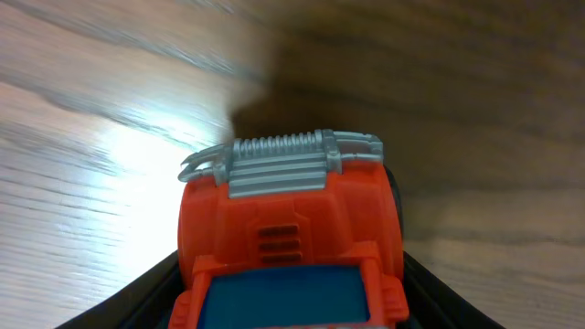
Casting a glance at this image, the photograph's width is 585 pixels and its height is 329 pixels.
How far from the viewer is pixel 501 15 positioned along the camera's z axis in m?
0.097

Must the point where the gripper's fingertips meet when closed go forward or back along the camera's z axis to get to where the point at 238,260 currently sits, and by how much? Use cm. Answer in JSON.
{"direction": "back", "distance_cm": 2.5}

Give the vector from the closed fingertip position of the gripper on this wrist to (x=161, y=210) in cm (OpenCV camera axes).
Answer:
(-5.2, -1.6, 2.6)

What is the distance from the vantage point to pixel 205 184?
0.250ft

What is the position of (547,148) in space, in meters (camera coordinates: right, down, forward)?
(0.101, -0.006, 0.115)

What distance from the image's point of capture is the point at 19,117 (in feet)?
0.344

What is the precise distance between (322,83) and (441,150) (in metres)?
0.054

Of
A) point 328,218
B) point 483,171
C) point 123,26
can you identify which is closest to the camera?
point 328,218

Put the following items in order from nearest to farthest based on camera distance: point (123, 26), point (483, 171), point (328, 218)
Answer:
point (328, 218)
point (123, 26)
point (483, 171)

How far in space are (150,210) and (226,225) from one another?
0.067 meters

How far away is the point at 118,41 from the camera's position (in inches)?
3.81

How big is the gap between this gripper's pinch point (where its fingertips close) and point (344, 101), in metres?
0.061

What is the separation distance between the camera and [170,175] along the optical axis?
11.5 centimetres

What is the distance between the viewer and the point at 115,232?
12.4 cm

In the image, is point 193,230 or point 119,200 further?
point 119,200

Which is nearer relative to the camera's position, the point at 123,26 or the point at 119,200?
the point at 123,26

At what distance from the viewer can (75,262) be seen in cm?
12.9

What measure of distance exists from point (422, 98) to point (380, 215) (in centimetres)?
5.7

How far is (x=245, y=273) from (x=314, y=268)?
1.6 centimetres

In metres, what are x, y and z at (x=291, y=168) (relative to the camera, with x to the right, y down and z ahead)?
(0.000, 0.001, 0.074)

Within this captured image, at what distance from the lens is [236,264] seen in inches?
2.75

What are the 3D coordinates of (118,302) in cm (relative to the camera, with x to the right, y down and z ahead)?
(-3.7, 3.0, 6.3)

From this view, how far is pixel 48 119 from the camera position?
0.346 feet

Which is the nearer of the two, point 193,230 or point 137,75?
point 193,230

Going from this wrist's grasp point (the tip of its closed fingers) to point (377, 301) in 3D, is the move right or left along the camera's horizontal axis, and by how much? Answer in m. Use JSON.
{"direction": "right", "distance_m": 0.019}

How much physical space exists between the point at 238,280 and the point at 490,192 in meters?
0.110

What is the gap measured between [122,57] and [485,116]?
0.131 metres
